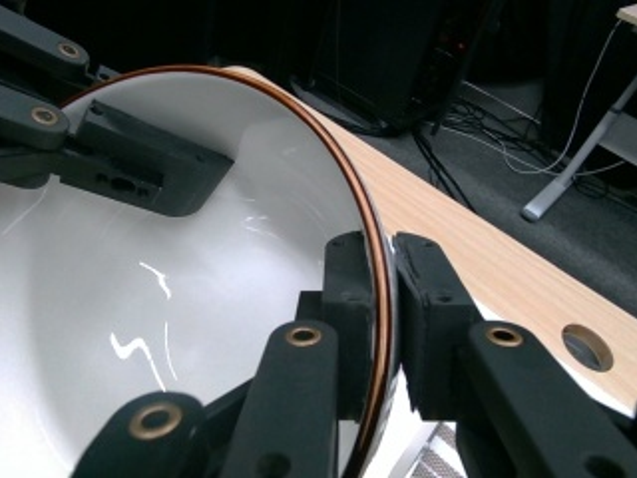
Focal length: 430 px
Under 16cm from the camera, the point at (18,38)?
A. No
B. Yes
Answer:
B
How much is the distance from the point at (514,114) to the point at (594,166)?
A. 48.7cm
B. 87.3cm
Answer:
A
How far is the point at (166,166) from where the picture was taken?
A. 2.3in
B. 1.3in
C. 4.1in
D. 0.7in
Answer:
C
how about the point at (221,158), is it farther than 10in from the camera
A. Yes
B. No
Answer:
B
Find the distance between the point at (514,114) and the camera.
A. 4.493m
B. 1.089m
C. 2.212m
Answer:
C
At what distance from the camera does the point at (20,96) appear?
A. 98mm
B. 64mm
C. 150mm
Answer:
A
